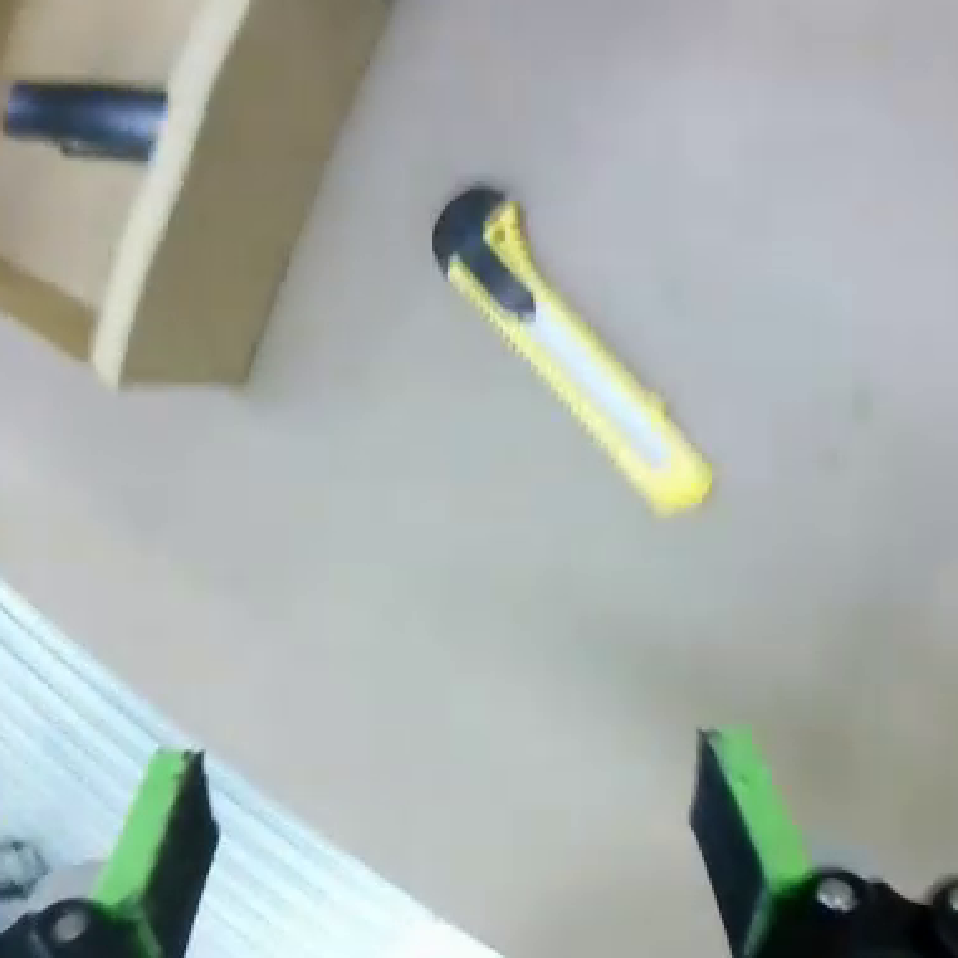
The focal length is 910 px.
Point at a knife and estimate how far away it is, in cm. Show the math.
Position in the image: (574, 360)
Opposite edges: (452, 198), (679, 511)
Apparent size = √((679 - 452)² + (511 - 198)²) = 387 px
Real size ≈ 14.5 cm
Distance = focal length × real size / apparent size = 910 × 14.5 / 387 = 34.1 cm
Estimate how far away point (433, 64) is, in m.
0.339
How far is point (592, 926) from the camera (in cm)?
35.4
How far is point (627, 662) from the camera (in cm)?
33.6
